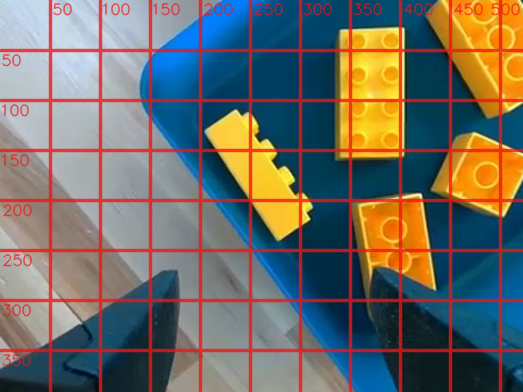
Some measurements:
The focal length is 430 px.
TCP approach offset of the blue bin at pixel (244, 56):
14.7 centimetres.
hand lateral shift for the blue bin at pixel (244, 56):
Left 0.7 centimetres.
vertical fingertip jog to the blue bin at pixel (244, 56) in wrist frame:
Up 5.5 centimetres.
